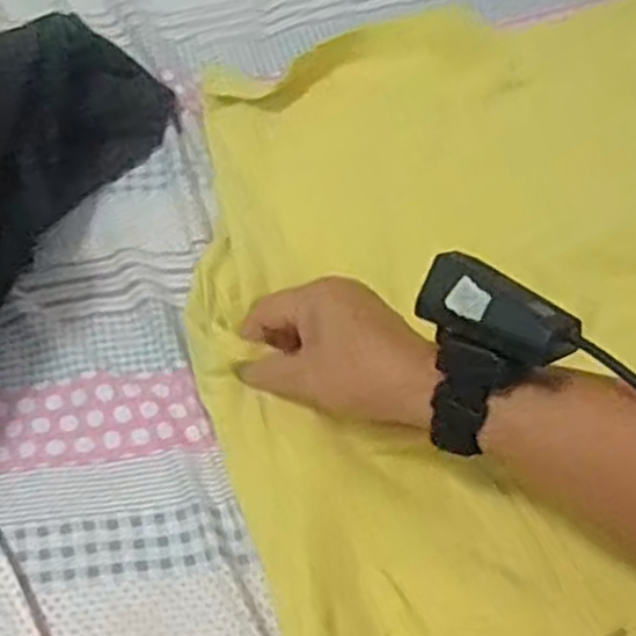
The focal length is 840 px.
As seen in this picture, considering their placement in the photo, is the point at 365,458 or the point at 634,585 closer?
the point at 634,585

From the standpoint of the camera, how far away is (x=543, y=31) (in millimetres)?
612

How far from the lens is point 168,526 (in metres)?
0.450

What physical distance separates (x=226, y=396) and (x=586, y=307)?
0.214 meters

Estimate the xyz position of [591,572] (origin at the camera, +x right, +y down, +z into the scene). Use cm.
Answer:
(13.2, 12.3, 38.1)

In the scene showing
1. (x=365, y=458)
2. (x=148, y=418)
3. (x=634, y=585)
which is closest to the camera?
(x=634, y=585)

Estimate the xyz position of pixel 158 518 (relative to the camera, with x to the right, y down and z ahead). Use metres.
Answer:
(-0.083, 0.108, 0.454)

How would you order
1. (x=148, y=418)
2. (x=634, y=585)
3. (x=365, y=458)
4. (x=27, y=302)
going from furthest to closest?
(x=27, y=302) → (x=148, y=418) → (x=365, y=458) → (x=634, y=585)

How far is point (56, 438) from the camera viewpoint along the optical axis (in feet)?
1.618

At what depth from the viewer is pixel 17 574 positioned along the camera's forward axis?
1.442 feet

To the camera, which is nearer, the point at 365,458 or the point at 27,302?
the point at 365,458

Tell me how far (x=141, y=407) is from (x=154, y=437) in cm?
2.2

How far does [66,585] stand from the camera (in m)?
0.440

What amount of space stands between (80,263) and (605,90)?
1.221ft

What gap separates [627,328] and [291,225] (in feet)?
0.732

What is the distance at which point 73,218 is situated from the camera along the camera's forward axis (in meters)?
0.603

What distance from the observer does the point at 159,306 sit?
540mm

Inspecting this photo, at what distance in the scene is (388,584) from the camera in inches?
15.55

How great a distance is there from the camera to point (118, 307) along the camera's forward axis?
547 millimetres

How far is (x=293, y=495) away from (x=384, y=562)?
0.185ft

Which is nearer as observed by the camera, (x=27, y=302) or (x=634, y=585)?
(x=634, y=585)

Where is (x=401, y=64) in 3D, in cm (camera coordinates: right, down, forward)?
(6.4, -18.5, 62.7)

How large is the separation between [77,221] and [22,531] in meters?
0.225
